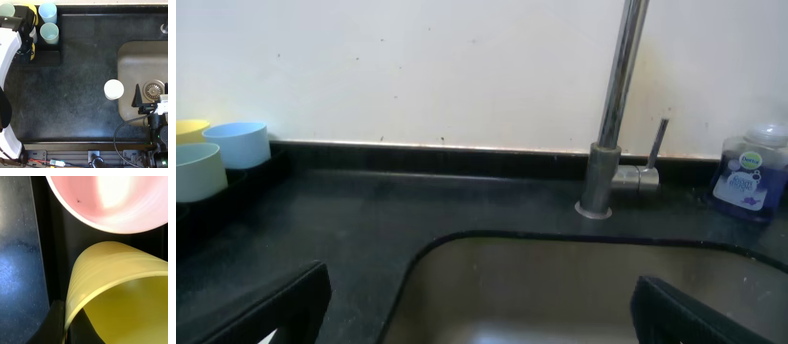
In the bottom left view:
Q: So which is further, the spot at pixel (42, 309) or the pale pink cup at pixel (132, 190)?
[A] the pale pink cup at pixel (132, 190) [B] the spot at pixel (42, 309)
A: B
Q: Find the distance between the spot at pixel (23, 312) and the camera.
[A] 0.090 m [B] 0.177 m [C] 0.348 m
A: B
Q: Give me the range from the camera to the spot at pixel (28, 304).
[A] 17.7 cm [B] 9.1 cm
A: A
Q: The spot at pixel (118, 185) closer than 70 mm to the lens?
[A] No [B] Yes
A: A
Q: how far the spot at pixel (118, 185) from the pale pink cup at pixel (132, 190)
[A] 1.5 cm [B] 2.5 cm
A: A
